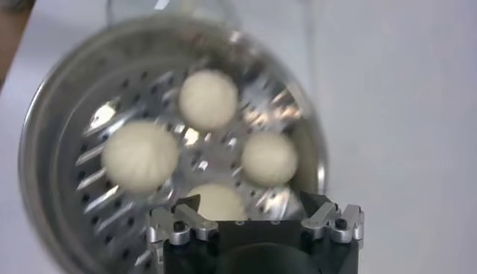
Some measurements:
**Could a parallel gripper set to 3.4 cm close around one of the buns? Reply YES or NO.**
NO

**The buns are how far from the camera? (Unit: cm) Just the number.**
23.4

